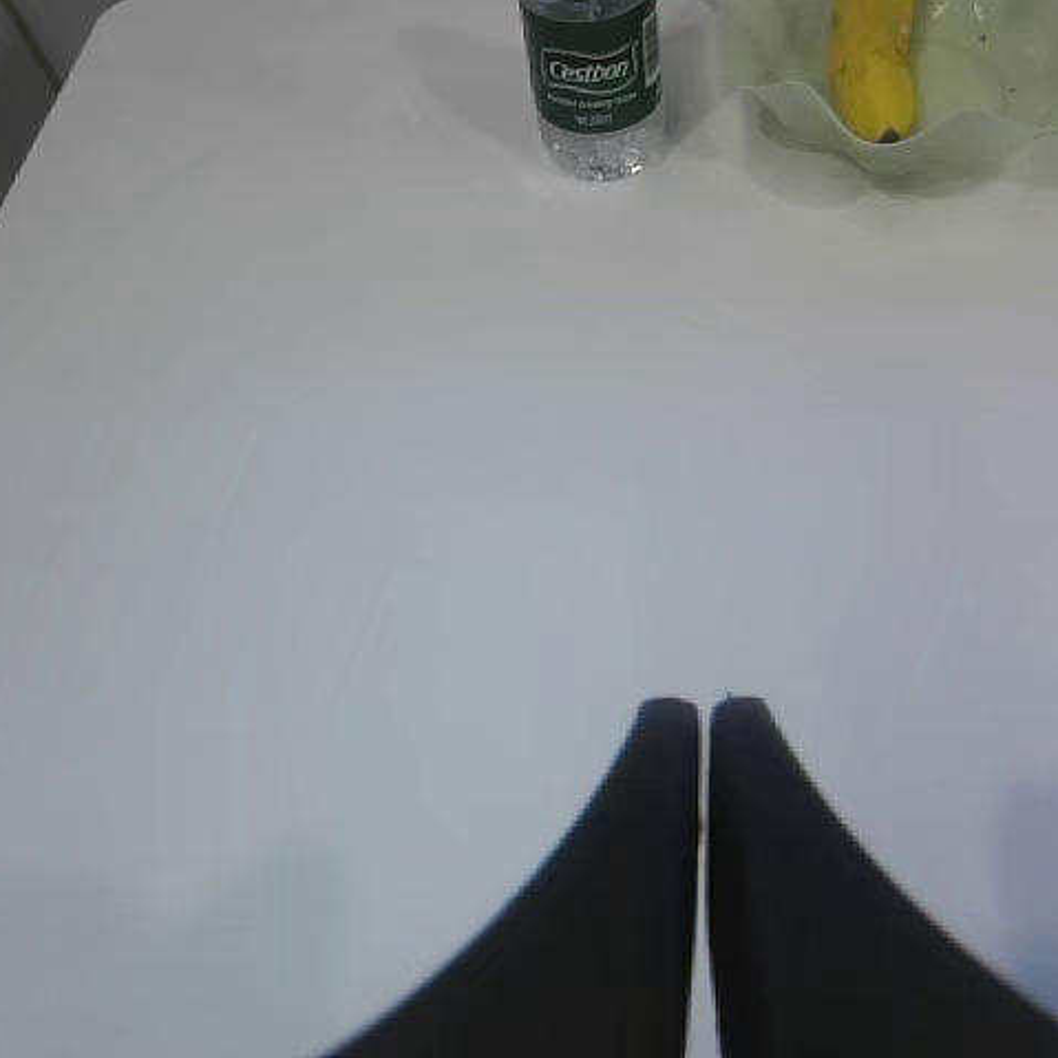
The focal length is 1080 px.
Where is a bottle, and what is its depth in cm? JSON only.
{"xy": [593, 76], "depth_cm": 47.7}
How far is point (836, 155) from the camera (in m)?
0.520
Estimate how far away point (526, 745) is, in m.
0.348
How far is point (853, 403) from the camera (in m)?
0.428
